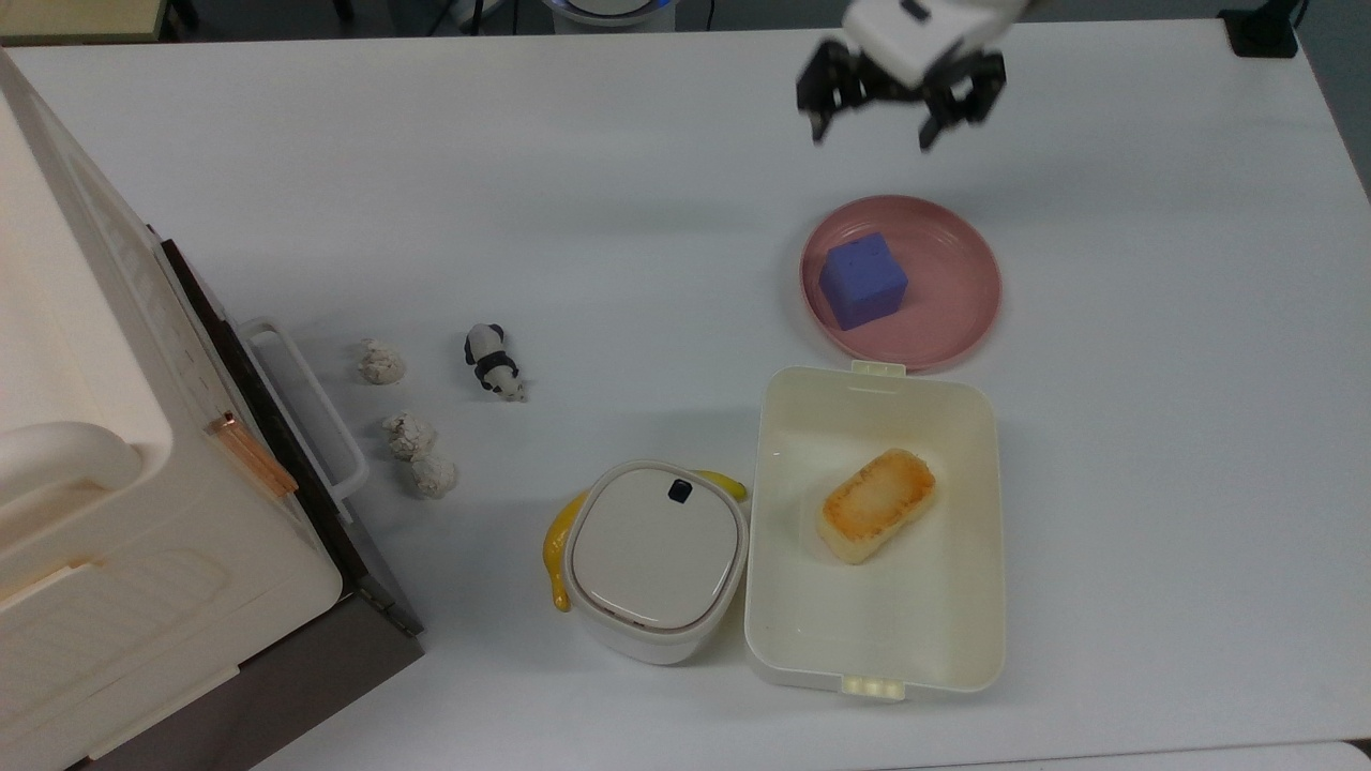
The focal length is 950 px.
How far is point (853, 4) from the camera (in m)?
0.59
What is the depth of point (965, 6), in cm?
58.4
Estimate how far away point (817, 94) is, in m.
0.72
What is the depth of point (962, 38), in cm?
59.3
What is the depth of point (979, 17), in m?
0.58
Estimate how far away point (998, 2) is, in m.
0.58
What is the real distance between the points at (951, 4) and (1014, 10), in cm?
4.7
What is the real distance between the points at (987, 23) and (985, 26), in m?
0.003
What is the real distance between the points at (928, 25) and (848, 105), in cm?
14.5
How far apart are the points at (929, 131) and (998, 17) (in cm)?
18.8
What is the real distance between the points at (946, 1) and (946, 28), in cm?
1.6
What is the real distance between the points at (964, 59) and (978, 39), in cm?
4.1
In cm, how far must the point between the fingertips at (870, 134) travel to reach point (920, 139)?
4.3
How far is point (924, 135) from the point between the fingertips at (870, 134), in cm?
4.5
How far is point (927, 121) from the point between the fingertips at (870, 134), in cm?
4.7
